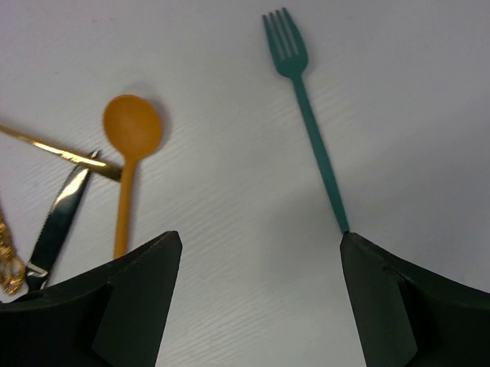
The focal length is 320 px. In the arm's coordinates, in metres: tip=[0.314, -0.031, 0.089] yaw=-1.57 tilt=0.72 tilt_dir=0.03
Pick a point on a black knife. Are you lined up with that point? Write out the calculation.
Black knife: at (55, 230)
Spot straight below the gripper: (264, 206)
Offset right in the image ≈ -0.160 m
Offset up in the image ≈ -0.018 m
Image right, in the arm's axes = (cos(yaw), sin(yaw)) = (cos(-1.57), sin(-1.57)) = (0.001, -1.000)
Image up, in the arm's axes = (-sin(yaw), cos(yaw)) = (1.000, 0.001)
Move = offset right · image right + offset up · image up = -0.160 · (0.001, -1.000) + (-0.018) · (1.000, 0.001) = (-0.018, 0.160) m
Goal = tip + move = (0.314, -0.031) + (-0.018, 0.160) = (0.296, 0.129) m
Length of the move = √((-0.018)² + 0.160²) = 0.161 m
Lined up (within 0.02 m)? 0.161 ≥ 0.02, so no
